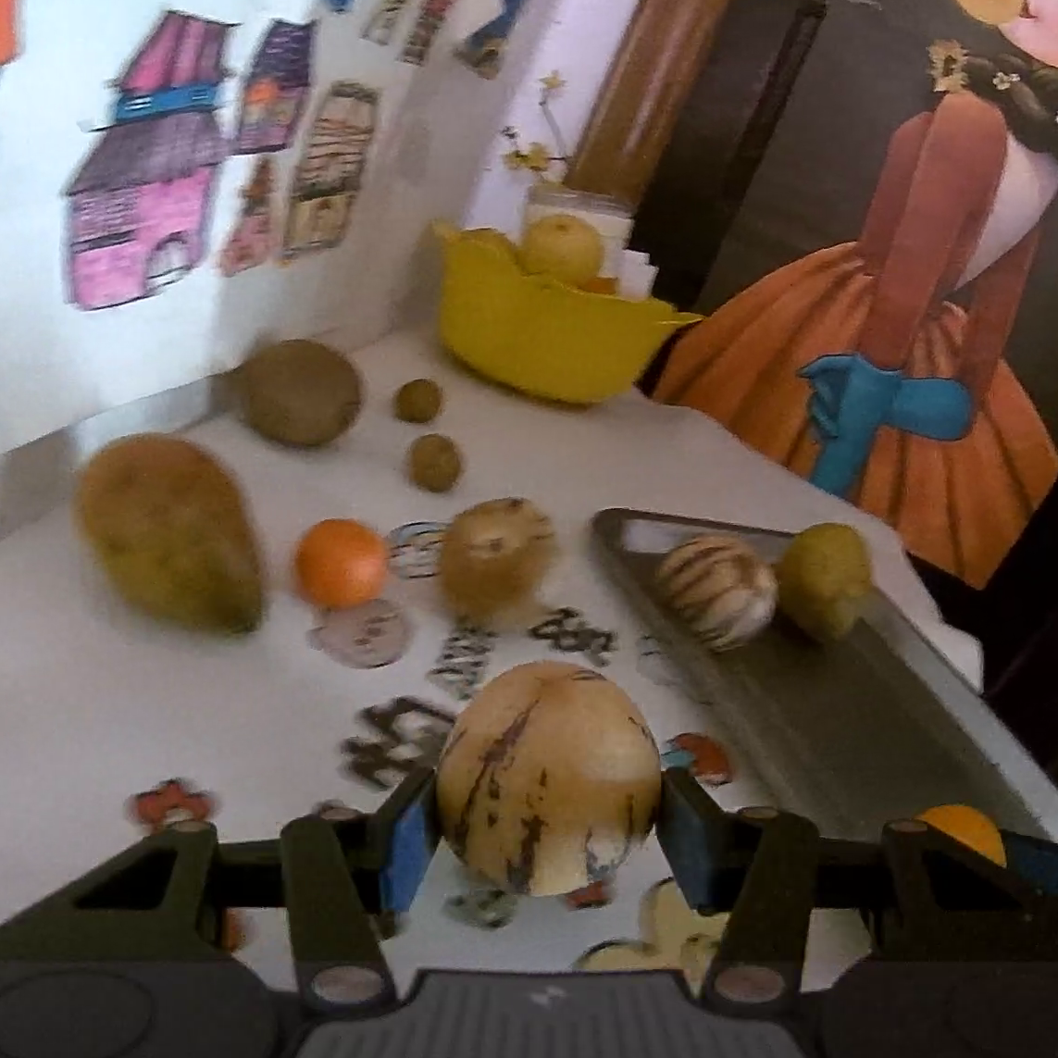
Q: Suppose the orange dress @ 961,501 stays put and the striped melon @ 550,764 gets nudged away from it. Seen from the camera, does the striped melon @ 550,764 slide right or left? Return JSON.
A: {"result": "left"}
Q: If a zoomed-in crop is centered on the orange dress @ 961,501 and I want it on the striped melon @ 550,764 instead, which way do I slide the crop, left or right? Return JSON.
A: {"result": "left"}
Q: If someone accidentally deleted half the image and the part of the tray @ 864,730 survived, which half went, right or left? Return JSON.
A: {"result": "left"}
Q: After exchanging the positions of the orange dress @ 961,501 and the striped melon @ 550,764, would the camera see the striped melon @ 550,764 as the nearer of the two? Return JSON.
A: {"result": "no"}
